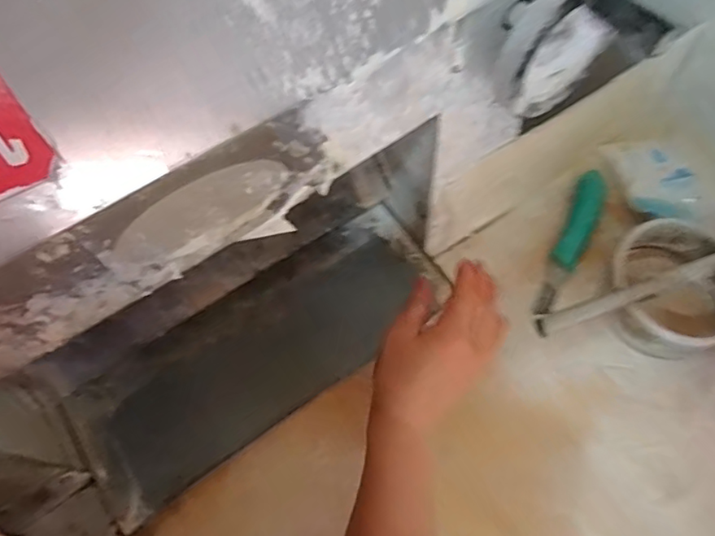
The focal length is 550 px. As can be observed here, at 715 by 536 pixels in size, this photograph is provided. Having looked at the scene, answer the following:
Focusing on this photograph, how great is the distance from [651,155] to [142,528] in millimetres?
612

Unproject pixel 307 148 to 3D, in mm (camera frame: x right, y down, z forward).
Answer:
(-29, -71, 328)

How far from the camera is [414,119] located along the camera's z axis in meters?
0.38

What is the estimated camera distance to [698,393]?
49.2 centimetres

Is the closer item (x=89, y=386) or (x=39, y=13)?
(x=39, y=13)

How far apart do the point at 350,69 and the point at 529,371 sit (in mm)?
349

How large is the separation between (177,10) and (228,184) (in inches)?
3.57

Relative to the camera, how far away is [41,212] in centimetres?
25.7

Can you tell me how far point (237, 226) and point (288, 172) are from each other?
45mm

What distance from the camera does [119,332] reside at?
1.662 feet

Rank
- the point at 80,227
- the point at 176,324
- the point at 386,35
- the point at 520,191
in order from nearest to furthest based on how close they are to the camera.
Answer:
the point at 80,227, the point at 386,35, the point at 176,324, the point at 520,191

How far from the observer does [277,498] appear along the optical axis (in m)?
0.48

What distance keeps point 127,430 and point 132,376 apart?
0.162 feet

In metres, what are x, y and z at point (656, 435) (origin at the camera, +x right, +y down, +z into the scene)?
(0.270, 0.151, 0.482)

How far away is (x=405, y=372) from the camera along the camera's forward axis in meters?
0.41

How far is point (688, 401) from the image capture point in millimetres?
490

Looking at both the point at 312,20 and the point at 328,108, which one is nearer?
the point at 312,20

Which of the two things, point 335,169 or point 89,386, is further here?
point 89,386

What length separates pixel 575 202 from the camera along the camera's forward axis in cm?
58.5

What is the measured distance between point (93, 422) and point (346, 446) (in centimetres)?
22.5

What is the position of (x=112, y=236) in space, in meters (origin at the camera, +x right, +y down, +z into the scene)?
(-0.122, -0.016, 0.287)

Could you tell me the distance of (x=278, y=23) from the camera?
0.27m

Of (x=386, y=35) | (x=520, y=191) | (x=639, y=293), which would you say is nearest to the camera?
(x=386, y=35)
